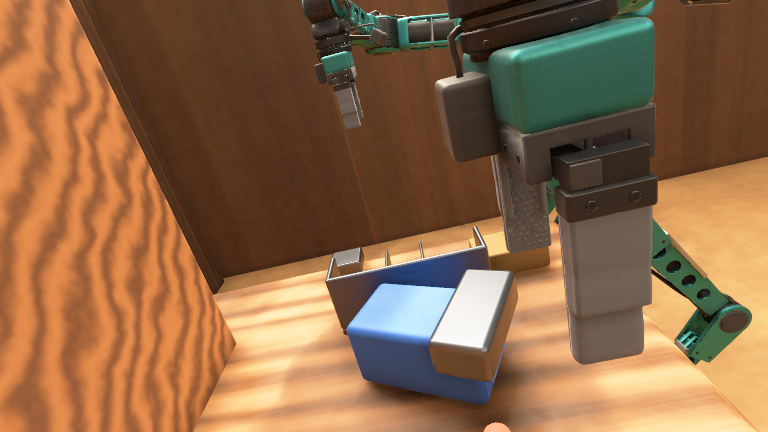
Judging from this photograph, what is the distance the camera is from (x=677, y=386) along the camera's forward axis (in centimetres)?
32.2

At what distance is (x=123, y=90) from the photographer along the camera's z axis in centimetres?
200.1

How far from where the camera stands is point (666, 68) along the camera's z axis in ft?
6.867

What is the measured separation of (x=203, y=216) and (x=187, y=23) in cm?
104.8

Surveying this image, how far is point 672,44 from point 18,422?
2660 mm

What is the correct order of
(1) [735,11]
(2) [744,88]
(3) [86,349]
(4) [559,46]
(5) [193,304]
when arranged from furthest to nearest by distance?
(2) [744,88], (1) [735,11], (5) [193,304], (3) [86,349], (4) [559,46]

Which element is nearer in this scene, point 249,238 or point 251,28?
point 251,28

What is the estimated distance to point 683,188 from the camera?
2182mm

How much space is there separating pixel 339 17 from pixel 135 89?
1886 millimetres

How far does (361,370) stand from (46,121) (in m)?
0.343

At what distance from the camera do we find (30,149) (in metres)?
0.300

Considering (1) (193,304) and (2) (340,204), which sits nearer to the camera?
(1) (193,304)

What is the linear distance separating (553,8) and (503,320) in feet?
0.821

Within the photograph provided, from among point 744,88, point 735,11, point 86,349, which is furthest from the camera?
point 744,88

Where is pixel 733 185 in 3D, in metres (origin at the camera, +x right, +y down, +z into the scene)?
(1.801, -0.157, 2.084)

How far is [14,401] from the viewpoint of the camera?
0.824ft

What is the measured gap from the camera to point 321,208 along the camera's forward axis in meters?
2.397

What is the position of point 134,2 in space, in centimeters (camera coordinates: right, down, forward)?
(-122.0, -104.4, 197.8)

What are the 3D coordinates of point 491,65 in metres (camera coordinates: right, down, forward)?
(0.044, -0.061, 0.165)

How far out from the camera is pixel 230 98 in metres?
2.153

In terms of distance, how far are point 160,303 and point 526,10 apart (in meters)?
0.406

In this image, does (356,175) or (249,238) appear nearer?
(356,175)

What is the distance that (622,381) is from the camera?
338 mm
